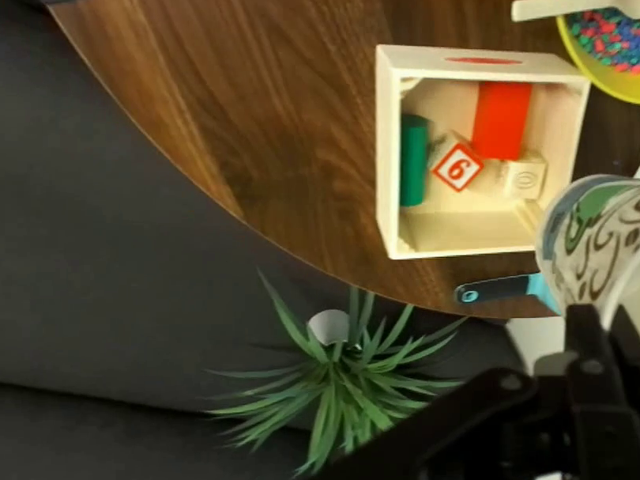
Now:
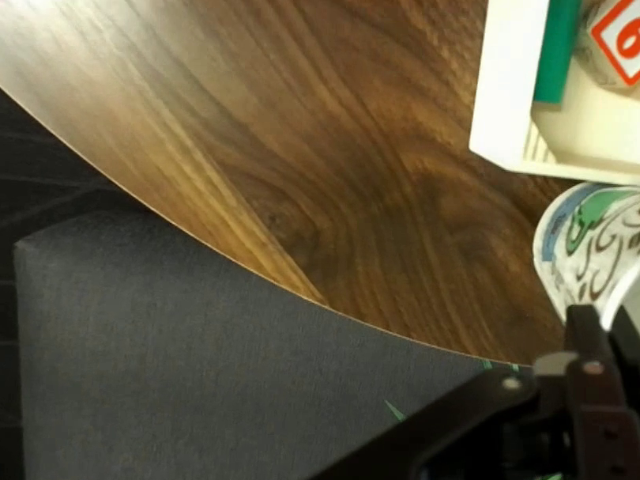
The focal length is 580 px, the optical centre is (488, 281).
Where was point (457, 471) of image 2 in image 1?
on the gripper
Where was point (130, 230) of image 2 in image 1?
[45, 41]
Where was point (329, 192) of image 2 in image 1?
[264, 157]
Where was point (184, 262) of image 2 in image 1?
[96, 91]
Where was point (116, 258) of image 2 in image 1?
[27, 65]
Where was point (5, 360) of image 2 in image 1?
out of view
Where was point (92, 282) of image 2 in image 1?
out of view
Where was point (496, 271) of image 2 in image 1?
[357, 229]
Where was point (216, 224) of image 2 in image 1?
[187, 157]
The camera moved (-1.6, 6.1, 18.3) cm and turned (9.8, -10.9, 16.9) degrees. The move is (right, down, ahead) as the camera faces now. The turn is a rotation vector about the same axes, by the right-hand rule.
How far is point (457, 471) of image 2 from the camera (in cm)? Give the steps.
In image 1: it moves with the camera, so can't triangulate
Depth ≈ 10.4 cm
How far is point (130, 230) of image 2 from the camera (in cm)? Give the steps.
In image 1: (45, 41)
Lens distortion: small
With the camera's turn undone = (45, 41) rotated by (-9.8, 10.9, -16.9) degrees = (181, 272)
Parallax in x = 181 - 130 = 51 px
Pixels from centre = 181 - 488 = -307 px
Depth = (focal length × move right - pixels from centre × move ahead) / parallax = (580 × (-1.6) - (-307) × 18.3) / 51 = (-928 - (-5618.1)) / 51 = 4690.1 / 51 = 92.0 cm
